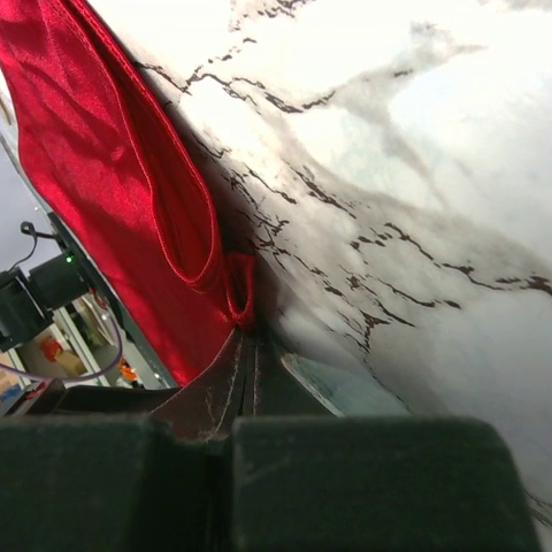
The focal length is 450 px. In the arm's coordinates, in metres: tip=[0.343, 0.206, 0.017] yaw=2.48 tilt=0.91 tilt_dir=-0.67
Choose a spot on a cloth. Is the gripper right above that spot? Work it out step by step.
Cloth: pixel (102, 154)
Spot straight below the gripper: (259, 333)
Error right in the image: about -0.110 m
Error up in the image: about 0.012 m
Image right, in the arm's axes = (cos(yaw), sin(yaw)) = (cos(2.48), sin(2.48)) = (-0.789, 0.614)
Image up, in the arm's axes = (-sin(yaw), cos(yaw)) = (-0.614, -0.789)
Move = error right * image right + error up * image up = -0.110 * (-0.789, 0.614) + 0.012 * (-0.614, -0.789) = (0.079, -0.077) m
Goal = tip + move = (0.343, 0.206) + (0.079, -0.077) = (0.422, 0.129) m
Length of the move = sqrt(0.079^2 + (-0.077)^2) = 0.110 m
Lined up (within 0.02 m)? 0.110 >= 0.02, so no
